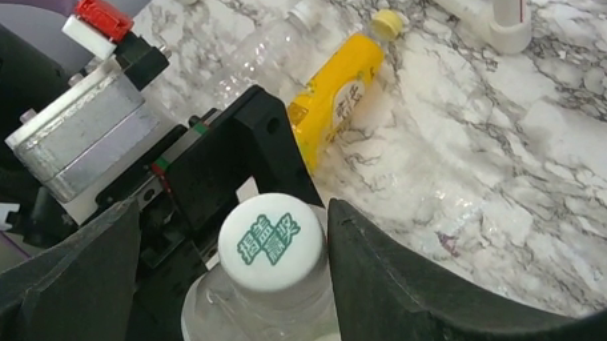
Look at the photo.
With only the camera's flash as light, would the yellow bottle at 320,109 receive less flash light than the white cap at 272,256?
yes
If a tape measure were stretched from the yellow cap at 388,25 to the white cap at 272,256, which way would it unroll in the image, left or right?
left
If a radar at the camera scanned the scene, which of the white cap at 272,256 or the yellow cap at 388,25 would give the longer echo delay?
the yellow cap
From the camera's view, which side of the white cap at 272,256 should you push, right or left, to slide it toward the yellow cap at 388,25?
left
